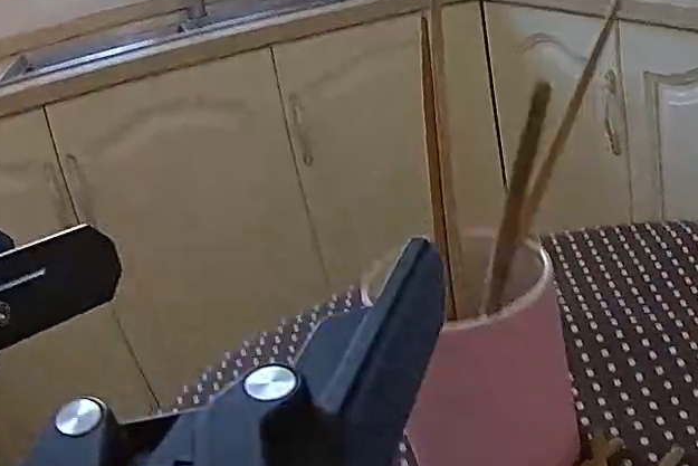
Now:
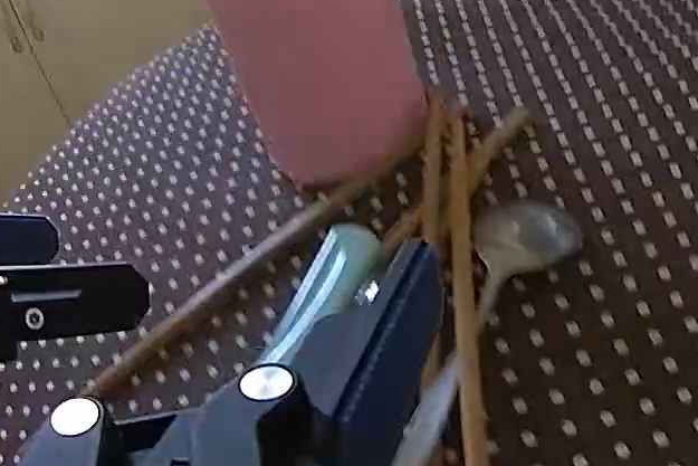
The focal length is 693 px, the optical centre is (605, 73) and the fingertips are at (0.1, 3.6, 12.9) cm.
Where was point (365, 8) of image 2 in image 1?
[544, 371]
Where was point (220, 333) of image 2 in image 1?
out of view
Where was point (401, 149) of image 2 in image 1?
out of view
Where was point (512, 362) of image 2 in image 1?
out of view
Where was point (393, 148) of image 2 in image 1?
out of view
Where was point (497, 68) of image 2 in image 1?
[640, 396]
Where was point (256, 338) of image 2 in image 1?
out of view
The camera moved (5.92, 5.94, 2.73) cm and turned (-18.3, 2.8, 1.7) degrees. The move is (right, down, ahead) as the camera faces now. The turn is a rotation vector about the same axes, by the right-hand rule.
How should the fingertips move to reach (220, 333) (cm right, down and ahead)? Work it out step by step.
In image 1: out of view, so can't triangulate
Estimated depth ~ 21.5 cm
Right of the camera ~ -14.3 cm
Down from the camera ~ 9.7 cm
From the fingertips = (right, down, depth) - fingertips = (-14.3, 9.7, 21.5) - (0.1, 3.6, 12.9) = (-14.4, 6.1, 8.6) cm
Would the fingertips close on that exact spot? no
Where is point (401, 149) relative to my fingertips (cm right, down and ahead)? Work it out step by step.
In image 1: out of view, so can't triangulate
Estimated depth ~ 29.5 cm
Right of the camera ~ -9.0 cm
Down from the camera ~ 3.3 cm
From the fingertips = (right, down, depth) - fingertips = (-9.0, 3.3, 29.5) - (0.1, 3.6, 12.9) = (-9.1, -0.3, 16.6) cm
Would the fingertips close on that exact spot? no
